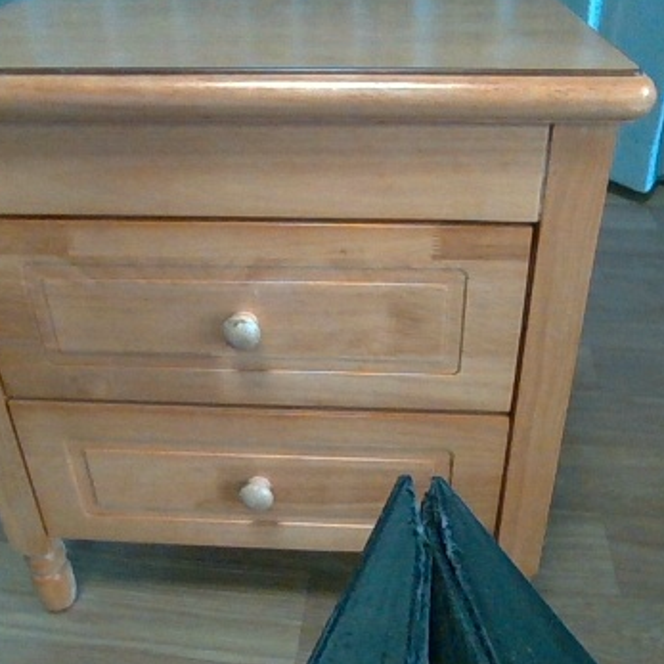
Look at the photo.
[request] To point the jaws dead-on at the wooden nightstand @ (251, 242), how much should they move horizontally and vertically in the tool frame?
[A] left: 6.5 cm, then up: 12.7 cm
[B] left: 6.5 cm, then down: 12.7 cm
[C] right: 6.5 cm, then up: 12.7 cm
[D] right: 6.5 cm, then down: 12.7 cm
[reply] B
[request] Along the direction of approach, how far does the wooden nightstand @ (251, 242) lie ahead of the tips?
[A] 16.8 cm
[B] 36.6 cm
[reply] B
